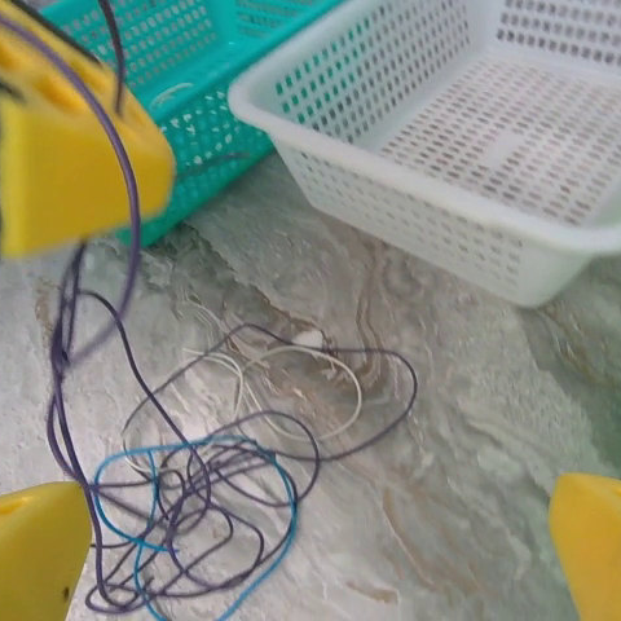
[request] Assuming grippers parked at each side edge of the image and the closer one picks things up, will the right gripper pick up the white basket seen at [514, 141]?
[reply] Yes.
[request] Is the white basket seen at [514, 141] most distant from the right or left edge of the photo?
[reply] Left.
